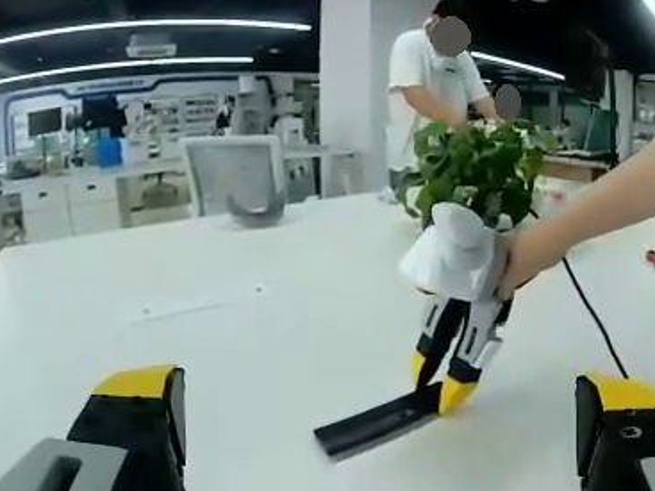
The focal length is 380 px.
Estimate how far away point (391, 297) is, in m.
0.59
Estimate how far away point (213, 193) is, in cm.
142.1
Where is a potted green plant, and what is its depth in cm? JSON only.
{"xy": [482, 166], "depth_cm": 80.2}
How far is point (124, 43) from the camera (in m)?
4.18
